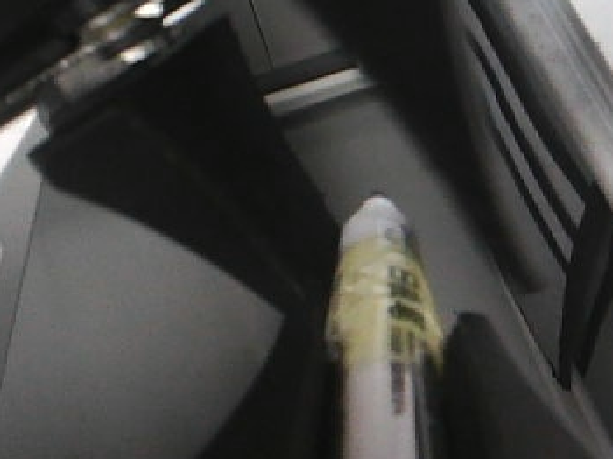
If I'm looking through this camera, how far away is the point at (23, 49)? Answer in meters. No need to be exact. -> 0.13 m
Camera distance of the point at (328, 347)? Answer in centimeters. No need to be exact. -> 11 cm
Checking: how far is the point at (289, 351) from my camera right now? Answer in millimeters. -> 103 mm
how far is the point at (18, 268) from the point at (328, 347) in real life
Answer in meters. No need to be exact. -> 0.38 m
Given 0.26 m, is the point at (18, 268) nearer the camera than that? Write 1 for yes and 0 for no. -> 0
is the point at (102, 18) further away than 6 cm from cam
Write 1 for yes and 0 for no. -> 1
